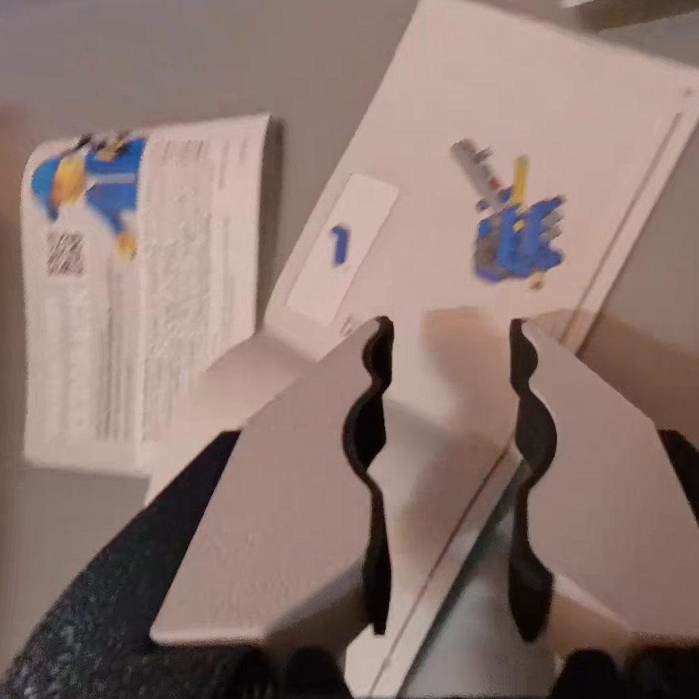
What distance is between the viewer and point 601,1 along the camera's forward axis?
0.544 ft

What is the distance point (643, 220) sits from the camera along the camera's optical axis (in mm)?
152

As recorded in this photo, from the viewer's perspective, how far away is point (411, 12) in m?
0.196

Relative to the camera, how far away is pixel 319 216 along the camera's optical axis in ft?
0.657

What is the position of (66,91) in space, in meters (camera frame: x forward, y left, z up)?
(0.261, 0.114, 0.108)

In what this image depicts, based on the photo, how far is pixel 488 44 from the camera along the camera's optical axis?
0.181 meters

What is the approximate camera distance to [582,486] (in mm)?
77

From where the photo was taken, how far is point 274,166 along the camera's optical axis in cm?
21.3

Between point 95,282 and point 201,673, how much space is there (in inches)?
7.79

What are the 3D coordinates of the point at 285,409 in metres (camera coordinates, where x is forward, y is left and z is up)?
(0.104, 0.011, -0.012)

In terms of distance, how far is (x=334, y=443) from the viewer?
93 mm

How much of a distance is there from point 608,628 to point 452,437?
112 mm

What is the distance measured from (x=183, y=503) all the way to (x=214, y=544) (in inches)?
0.42

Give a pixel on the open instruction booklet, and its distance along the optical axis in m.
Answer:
[506,172], 0.171 m
